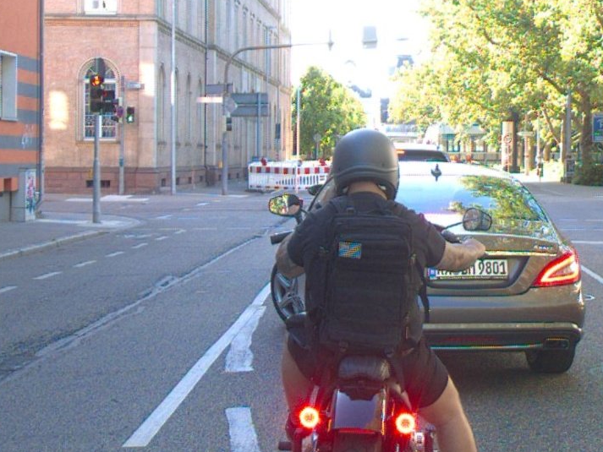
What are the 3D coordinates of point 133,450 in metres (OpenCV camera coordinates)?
(-0.87, 1.11, 7.30)

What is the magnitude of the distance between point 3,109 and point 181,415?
2282 cm

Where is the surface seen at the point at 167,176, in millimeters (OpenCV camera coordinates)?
(-4911, -1748, 50996)

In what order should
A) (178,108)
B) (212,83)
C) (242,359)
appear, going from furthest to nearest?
1. (212,83)
2. (178,108)
3. (242,359)

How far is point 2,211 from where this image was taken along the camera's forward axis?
97.1 ft

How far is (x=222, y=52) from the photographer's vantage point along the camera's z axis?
63.1 m

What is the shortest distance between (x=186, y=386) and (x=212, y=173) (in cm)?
5193

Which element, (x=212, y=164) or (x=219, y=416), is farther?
(x=212, y=164)

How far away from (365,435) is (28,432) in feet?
12.9

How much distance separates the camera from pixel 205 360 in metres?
10.4

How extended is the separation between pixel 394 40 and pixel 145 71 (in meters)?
9.60

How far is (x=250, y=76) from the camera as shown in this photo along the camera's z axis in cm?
7413

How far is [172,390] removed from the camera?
9153 mm

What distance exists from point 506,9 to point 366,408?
217ft

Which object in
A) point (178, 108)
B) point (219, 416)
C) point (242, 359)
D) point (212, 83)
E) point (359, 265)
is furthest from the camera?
point (212, 83)

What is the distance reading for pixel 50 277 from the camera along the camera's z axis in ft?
58.5

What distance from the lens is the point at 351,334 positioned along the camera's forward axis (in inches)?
192

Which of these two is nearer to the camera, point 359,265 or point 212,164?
point 359,265

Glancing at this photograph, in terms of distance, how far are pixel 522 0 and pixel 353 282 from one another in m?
65.9

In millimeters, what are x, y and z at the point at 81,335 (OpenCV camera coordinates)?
(-1890, 900, 12147)

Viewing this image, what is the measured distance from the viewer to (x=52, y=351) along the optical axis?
37.5 ft

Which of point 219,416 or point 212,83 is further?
point 212,83

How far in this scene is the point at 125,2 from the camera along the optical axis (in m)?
48.6
